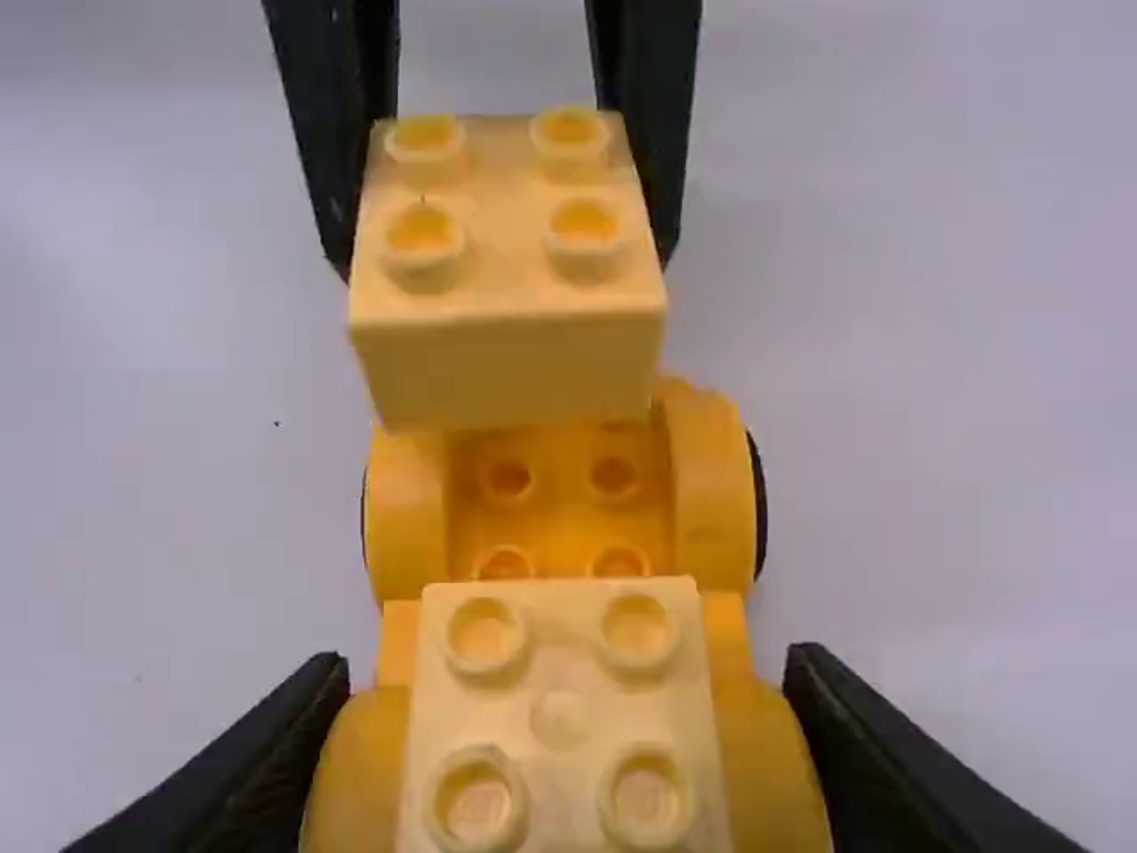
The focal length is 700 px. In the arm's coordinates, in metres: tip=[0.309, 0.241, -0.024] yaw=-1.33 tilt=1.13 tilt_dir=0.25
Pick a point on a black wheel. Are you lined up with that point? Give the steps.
Black wheel: at (755, 470)
Where the gripper would land if lowered vertically: (575, 690)
Offset right in the picture ≈ 0.027 m
Offset up in the picture ≈ 0.031 m
Picture right, in the arm's axes = (cos(yaw), sin(yaw)) = (cos(-1.33), sin(-1.33)) = (0.238, -0.971)
Picture up, in the arm's axes = (-sin(yaw), cos(yaw)) = (0.971, 0.238)
Move = offset right × picture right + offset up × picture up = 0.027 × (0.238, -0.971) + 0.031 × (0.971, 0.238) = (0.037, -0.019) m
New position = tip + move = (0.309, 0.241) + (0.037, -0.019) = (0.346, 0.222) m
Length of the move = √(0.037² + (-0.019)²) = 0.042 m
Lined up (within 0.02 m)? 0.042 ≥ 0.02, so no
